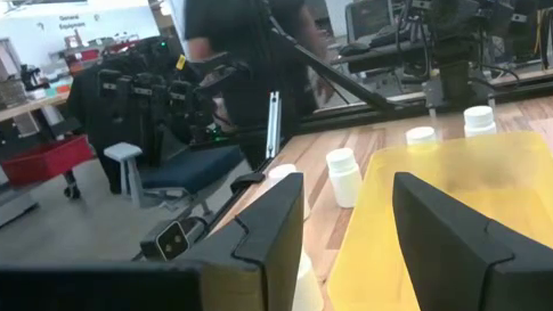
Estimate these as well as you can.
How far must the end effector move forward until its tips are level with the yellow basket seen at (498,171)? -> Approx. 0.294 meters.
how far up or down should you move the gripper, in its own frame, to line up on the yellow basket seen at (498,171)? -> It's 0.151 meters down in the gripper's frame.
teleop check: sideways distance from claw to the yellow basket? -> Something like 0.206 meters right.
